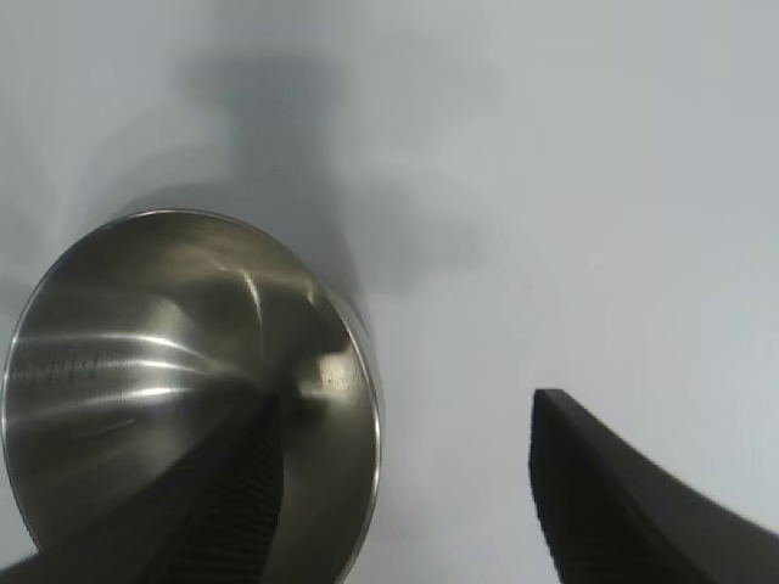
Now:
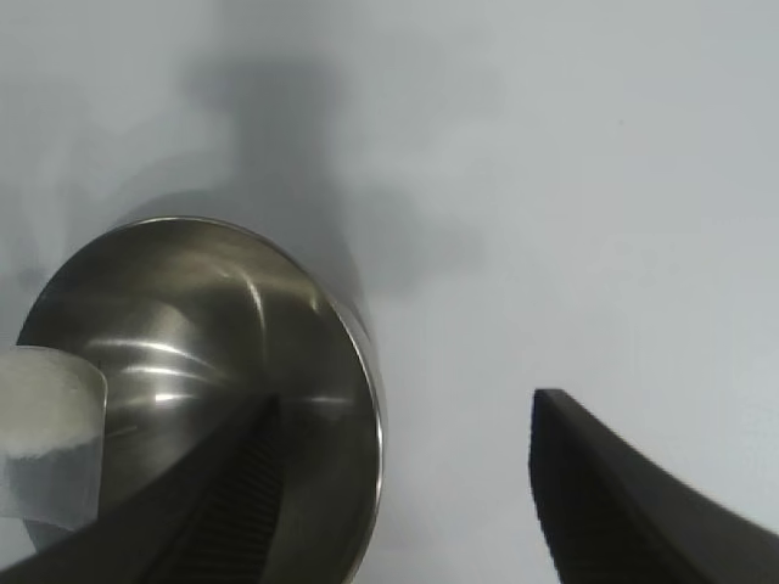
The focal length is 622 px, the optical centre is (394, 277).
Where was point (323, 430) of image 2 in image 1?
[320, 424]
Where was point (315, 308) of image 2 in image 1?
[313, 301]
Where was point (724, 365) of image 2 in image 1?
[723, 361]
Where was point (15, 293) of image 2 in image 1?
[11, 286]
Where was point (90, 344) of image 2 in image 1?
[86, 338]
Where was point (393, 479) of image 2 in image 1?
[390, 473]
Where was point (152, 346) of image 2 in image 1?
[149, 339]
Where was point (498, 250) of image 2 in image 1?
[496, 244]
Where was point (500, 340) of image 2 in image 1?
[498, 334]
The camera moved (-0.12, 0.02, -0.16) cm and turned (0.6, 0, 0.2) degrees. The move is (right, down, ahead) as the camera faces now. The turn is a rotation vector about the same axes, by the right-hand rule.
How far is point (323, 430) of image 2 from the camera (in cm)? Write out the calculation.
Same point in image 1: (320, 424)
Lens distortion: small
Corrected for the turn = (320, 424) rotated by (-0.6, 0, -0.2) degrees = (320, 431)
Parallax in x = 320 - 323 = -3 px, too small to triangulate
Estimated depth ≈ 34.7 cm
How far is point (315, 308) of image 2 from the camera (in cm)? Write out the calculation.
Same point in image 1: (313, 301)
Lens distortion: small
Corrected for the turn = (313, 301) rotated by (-0.6, 0, -0.2) degrees = (313, 308)
Parallax in x = 313 - 315 = -2 px, too small to triangulate
Estimated depth ≈ 35.0 cm
